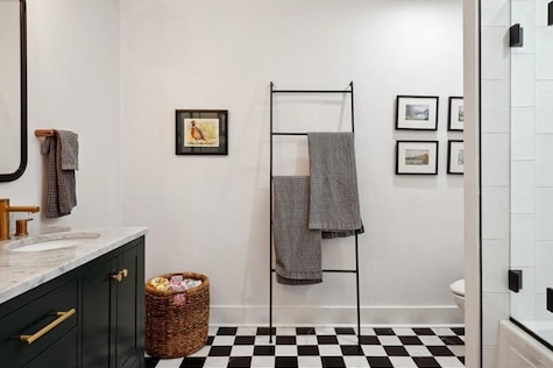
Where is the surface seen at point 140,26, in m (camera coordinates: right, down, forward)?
(-1.05, -1.22, 2.76)

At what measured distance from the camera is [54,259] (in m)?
1.23

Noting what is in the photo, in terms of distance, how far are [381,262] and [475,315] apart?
3.46ft

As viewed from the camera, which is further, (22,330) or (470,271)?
(470,271)

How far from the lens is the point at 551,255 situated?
158cm

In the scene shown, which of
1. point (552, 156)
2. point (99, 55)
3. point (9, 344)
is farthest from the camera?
point (99, 55)

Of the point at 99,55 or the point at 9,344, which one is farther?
the point at 99,55

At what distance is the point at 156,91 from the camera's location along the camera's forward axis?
2786mm

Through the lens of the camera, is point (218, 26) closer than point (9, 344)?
No

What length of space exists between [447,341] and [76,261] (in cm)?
244

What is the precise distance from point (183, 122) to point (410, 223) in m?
1.91

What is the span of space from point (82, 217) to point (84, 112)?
66 centimetres

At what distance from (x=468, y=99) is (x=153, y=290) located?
2157mm

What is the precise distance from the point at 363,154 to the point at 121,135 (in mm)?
1868

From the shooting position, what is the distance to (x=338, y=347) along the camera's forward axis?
2504 millimetres

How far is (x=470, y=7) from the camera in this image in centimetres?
174

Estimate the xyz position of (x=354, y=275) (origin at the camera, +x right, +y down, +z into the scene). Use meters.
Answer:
(0.60, 0.70, 2.84)

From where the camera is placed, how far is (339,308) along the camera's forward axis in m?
2.83

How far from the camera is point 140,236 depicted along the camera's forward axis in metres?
1.82

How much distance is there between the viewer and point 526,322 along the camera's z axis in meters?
1.65

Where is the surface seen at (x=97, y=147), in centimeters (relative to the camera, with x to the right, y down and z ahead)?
(-121, -25, 249)

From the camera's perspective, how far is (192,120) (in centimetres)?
278

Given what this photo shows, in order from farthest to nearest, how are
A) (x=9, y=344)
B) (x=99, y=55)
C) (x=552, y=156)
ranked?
(x=99, y=55) > (x=552, y=156) > (x=9, y=344)
